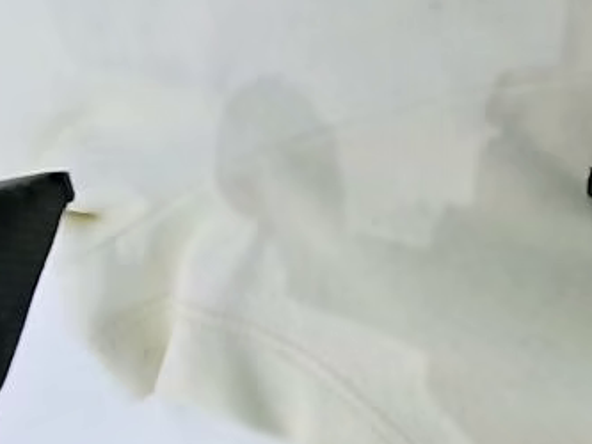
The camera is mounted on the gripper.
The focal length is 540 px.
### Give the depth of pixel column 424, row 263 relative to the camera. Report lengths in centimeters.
~11.3 centimeters

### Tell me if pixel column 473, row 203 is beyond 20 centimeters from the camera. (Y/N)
N

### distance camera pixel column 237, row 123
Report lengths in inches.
~5.2 inches

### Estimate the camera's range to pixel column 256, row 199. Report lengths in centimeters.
~13.4 centimeters

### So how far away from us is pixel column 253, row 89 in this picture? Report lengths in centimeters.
~12.8 centimeters

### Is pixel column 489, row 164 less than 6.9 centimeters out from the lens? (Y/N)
N

